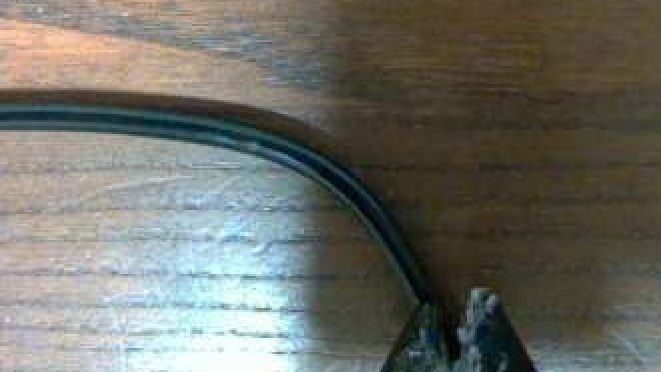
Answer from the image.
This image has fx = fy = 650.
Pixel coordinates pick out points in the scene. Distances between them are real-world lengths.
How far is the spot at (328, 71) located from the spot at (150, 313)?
approx. 4.9 centimetres
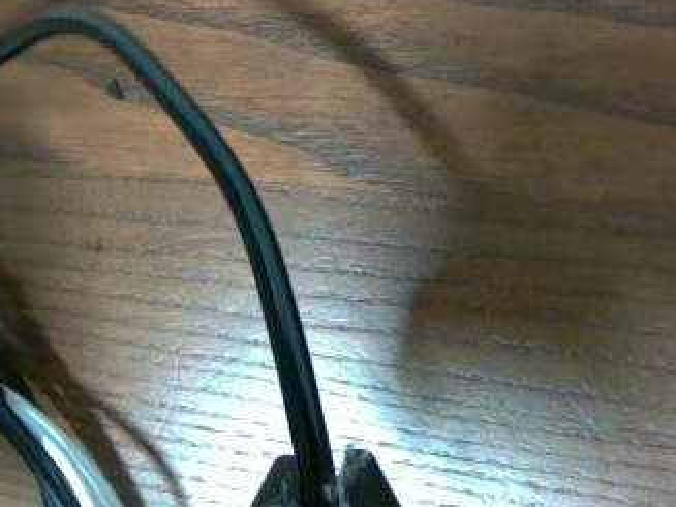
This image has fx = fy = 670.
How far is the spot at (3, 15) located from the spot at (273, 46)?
approx. 6.2 centimetres
